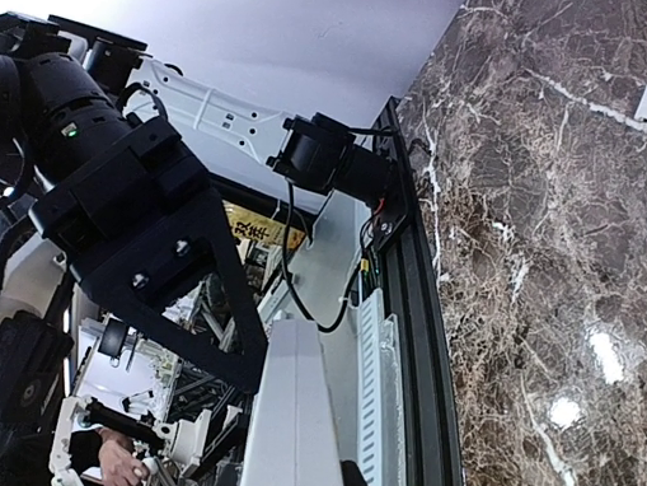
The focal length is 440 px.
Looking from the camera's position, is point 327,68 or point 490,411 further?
point 327,68

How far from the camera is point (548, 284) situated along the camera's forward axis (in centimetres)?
24.3

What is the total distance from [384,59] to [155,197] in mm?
566

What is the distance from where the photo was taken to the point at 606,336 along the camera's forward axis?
0.188 metres

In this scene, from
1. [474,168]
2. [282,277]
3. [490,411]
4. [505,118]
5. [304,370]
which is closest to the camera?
[304,370]

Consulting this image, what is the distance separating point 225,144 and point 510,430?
0.655 metres

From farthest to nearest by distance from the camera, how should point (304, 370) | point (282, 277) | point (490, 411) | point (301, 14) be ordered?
point (282, 277) → point (301, 14) → point (490, 411) → point (304, 370)

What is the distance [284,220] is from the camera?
83.3 cm

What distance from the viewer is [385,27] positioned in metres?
0.597

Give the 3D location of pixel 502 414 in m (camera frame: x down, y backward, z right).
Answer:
(0.101, -0.234, 0.110)

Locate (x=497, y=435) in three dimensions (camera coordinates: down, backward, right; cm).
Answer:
(11.3, -23.0, 10.6)

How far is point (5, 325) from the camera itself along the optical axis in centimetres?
14.6

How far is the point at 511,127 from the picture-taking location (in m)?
0.337

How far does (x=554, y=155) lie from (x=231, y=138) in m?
0.332

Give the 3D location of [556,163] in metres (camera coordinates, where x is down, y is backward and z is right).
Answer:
(-0.056, -0.272, 0.162)

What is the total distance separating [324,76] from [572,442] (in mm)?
612

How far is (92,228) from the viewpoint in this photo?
0.489 feet

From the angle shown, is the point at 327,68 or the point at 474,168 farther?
the point at 327,68

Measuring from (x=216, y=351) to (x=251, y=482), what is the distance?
9.6 centimetres

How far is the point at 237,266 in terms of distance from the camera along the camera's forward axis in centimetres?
16.8

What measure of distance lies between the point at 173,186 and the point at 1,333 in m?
0.098

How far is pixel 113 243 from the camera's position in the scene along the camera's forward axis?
0.501 ft

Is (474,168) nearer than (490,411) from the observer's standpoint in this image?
No
